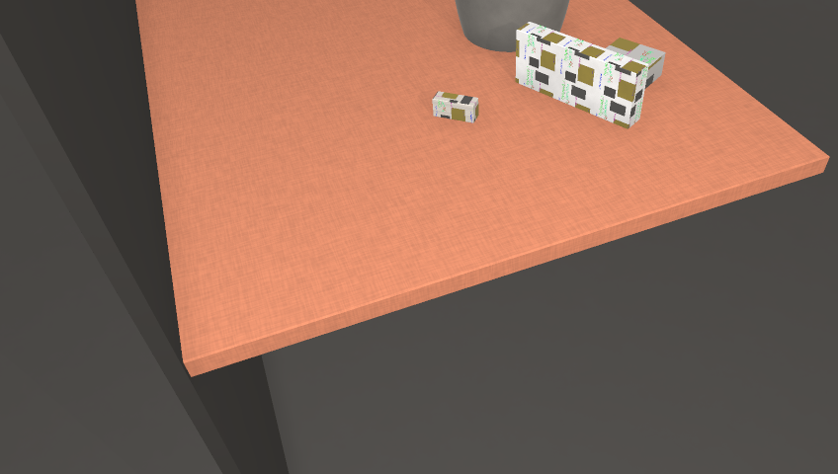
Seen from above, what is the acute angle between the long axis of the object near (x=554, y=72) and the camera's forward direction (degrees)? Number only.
41
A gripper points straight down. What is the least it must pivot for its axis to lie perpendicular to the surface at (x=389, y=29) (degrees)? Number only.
0
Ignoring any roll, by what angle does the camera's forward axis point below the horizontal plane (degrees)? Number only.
45
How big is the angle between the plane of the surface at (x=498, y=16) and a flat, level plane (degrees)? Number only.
83
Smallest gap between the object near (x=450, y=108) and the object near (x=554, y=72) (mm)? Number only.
100
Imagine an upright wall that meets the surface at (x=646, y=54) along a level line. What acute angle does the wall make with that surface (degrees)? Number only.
90
